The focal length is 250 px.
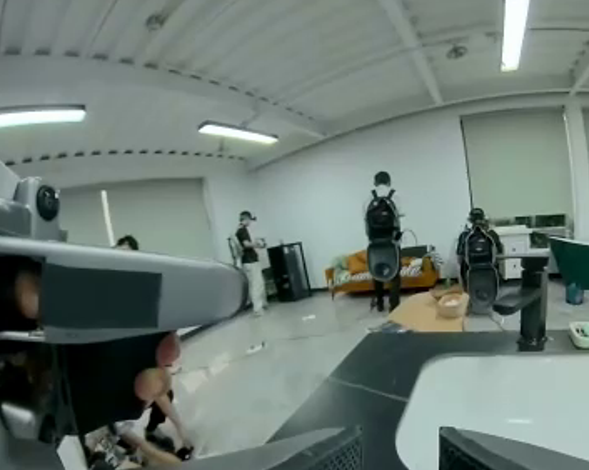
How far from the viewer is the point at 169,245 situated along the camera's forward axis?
4.328 m

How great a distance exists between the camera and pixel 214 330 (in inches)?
157.11

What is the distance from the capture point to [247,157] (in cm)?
534.4

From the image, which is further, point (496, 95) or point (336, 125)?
point (336, 125)

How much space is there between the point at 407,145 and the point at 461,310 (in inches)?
123.03

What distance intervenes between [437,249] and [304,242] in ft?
7.749

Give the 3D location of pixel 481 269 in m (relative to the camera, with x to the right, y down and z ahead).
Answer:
(1.770, 0.248, 1.980)

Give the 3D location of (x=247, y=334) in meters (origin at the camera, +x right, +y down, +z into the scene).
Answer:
(-0.683, 1.282, 3.359)

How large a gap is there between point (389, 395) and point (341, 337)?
2.259m

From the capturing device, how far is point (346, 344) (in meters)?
2.231

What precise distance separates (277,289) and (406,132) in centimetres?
344.0

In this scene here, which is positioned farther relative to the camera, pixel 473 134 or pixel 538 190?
pixel 473 134

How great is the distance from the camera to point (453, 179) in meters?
3.224

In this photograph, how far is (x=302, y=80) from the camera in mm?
2925

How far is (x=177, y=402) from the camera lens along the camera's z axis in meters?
2.078

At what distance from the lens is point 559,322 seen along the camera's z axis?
1.228 meters

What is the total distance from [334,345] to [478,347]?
2084 millimetres

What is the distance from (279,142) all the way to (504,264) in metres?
4.213

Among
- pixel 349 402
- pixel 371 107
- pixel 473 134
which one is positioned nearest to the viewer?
pixel 349 402

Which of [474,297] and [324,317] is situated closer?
[474,297]

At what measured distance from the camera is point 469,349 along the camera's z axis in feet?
1.220

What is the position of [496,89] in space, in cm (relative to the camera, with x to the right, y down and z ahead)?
(234.4, -213.8, 255.3)

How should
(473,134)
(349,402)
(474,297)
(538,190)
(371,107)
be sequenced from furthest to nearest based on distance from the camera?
(371,107)
(473,134)
(538,190)
(474,297)
(349,402)
